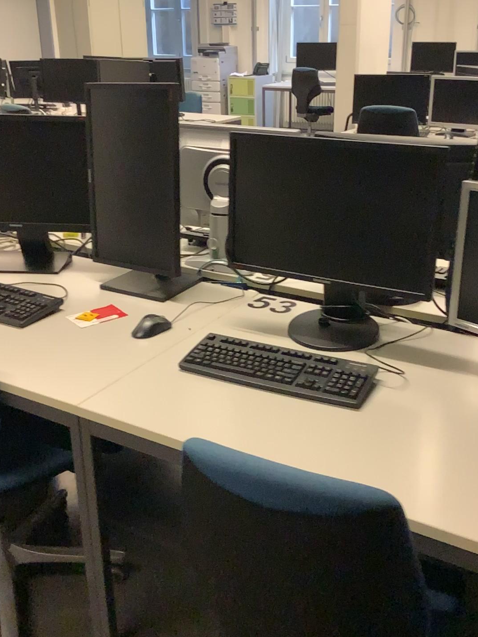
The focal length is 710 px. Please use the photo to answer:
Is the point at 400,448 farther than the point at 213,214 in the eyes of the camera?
No

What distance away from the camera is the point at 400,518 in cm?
100

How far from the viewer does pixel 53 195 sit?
2.34m

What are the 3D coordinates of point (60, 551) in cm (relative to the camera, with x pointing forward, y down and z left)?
(212, 68, 52)

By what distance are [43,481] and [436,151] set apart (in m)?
1.36

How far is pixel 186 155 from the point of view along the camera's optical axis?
241 centimetres

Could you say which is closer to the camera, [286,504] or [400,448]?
[286,504]

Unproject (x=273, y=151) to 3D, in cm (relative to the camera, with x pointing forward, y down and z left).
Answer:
(176, -42, -9)

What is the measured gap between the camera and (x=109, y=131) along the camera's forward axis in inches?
83.7

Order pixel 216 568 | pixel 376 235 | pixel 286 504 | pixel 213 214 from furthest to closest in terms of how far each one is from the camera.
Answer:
1. pixel 213 214
2. pixel 376 235
3. pixel 216 568
4. pixel 286 504

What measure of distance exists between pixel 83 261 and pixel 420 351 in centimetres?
122

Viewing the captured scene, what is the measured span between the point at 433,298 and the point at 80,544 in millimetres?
1133

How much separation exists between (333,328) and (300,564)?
930mm

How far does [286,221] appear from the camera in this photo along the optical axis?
1801 mm

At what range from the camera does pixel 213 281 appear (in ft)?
7.48

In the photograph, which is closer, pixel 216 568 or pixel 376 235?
pixel 216 568

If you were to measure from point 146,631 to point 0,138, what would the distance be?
155 cm

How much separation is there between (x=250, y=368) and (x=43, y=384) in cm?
48

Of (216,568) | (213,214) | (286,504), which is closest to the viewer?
(286,504)

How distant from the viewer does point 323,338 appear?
6.03 ft

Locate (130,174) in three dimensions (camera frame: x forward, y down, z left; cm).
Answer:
(213, -43, 33)

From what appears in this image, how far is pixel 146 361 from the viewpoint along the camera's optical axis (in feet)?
5.80

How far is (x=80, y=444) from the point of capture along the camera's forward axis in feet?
6.12
